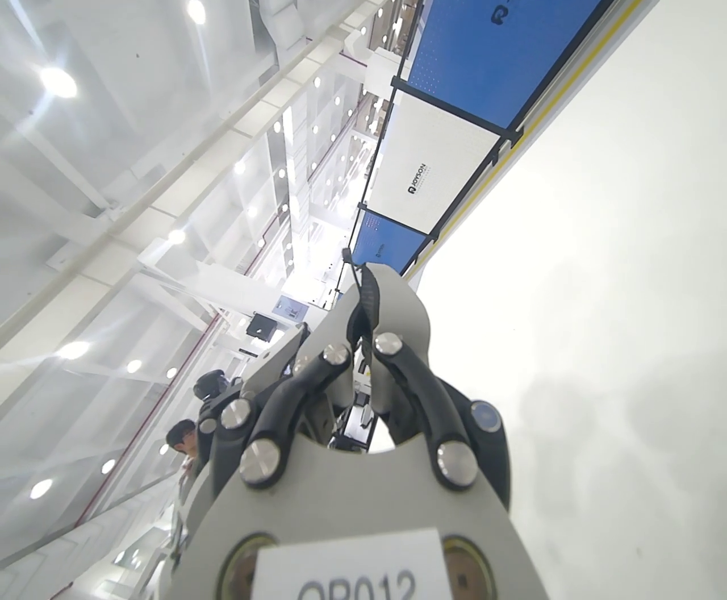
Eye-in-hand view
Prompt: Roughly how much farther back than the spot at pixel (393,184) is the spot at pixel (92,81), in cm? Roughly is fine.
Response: It's 79 centimetres deeper.

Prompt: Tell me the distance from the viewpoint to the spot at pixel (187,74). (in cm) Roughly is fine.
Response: 467 centimetres.

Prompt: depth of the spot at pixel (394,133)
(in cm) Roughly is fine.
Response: The camera is 237 centimetres from the spot at pixel (394,133).

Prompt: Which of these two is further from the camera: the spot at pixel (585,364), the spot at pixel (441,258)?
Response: The spot at pixel (441,258) is more distant.

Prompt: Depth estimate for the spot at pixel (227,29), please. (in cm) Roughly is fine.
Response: Depth: 490 centimetres.

